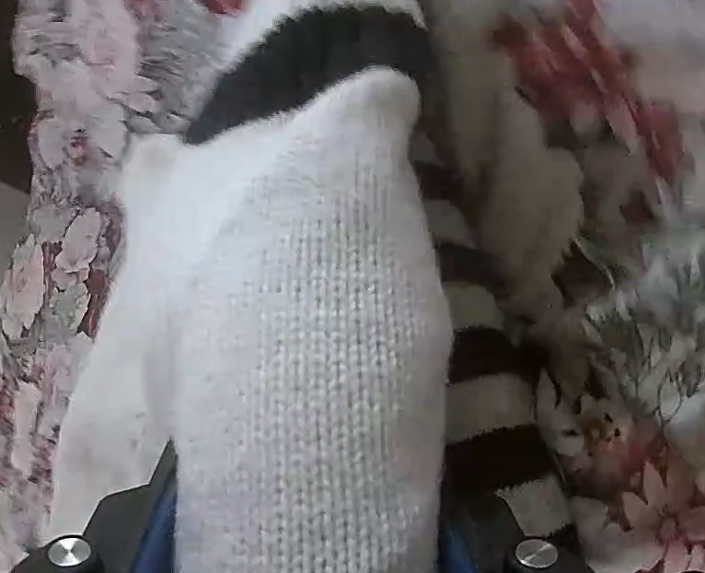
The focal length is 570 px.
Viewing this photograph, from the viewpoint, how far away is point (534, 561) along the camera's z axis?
0.249 ft

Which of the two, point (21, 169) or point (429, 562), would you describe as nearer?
point (429, 562)

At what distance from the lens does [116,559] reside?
0.08 meters

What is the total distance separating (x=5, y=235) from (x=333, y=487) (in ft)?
3.67

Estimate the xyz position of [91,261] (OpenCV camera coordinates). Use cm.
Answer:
(-24.3, -2.5, 48.8)

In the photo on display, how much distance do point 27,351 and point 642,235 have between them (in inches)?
22.79

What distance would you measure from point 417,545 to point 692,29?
0.12 metres

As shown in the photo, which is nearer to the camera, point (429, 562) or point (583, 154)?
point (429, 562)

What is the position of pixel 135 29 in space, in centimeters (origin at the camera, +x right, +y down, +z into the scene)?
(-14.2, -17.4, 33.1)

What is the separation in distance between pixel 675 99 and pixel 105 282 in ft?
1.51

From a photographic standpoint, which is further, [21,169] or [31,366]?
[21,169]

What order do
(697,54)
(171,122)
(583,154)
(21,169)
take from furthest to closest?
(21,169), (171,122), (583,154), (697,54)

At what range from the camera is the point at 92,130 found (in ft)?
1.46

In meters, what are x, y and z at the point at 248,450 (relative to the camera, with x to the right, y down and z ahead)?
(-0.016, 0.026, 0.086)

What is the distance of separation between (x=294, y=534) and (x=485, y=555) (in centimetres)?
3.1

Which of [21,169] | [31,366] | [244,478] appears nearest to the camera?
[244,478]

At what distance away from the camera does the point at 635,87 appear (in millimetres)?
123

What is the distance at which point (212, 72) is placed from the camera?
0.968 feet

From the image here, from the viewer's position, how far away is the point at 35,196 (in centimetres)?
59.8

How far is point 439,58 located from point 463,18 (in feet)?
0.05

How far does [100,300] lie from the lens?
0.46 m

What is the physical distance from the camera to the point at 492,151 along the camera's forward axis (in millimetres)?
169

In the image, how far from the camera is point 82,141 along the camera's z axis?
468 mm
